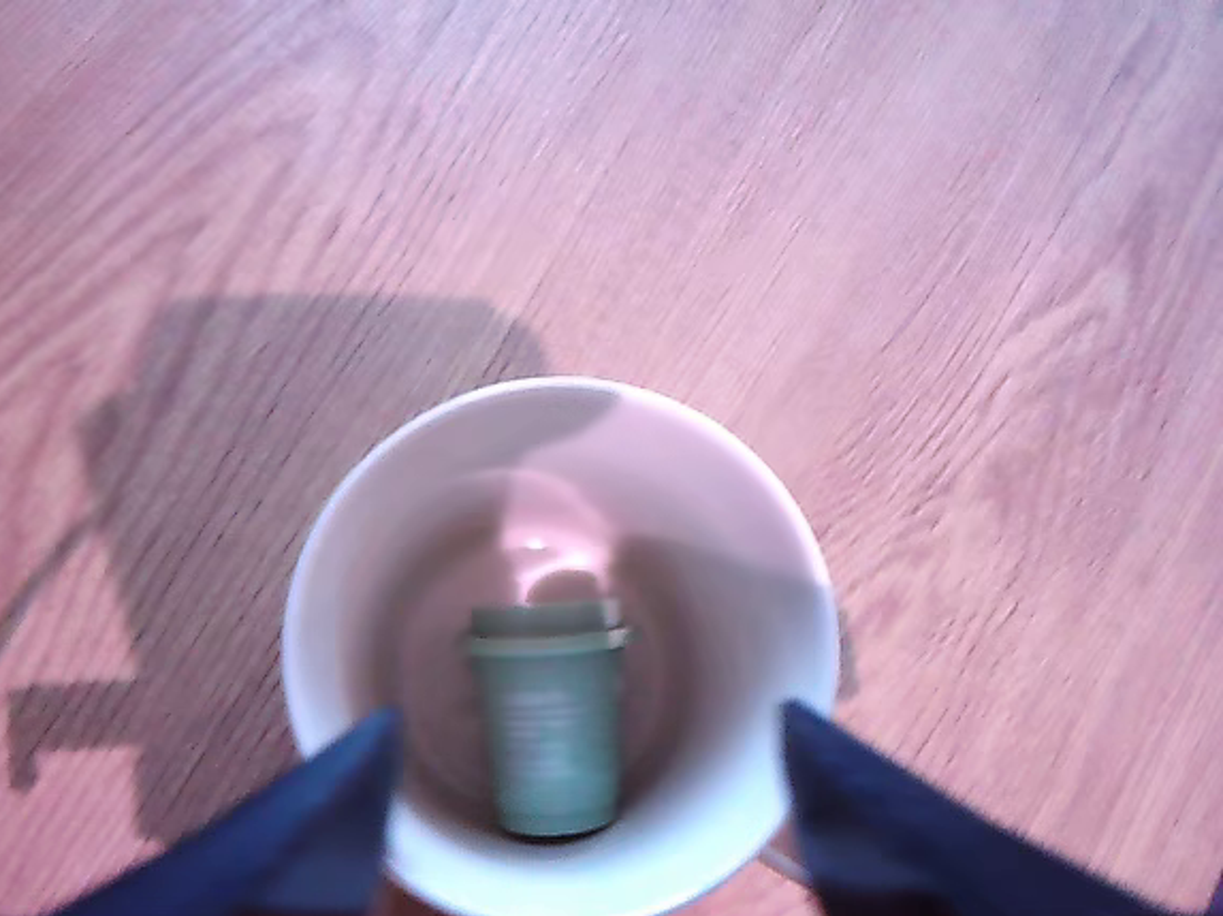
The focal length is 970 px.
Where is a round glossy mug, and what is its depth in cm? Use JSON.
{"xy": [547, 490], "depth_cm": 18.5}
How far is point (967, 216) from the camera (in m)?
0.255
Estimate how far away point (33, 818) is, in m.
0.205
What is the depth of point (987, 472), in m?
0.239
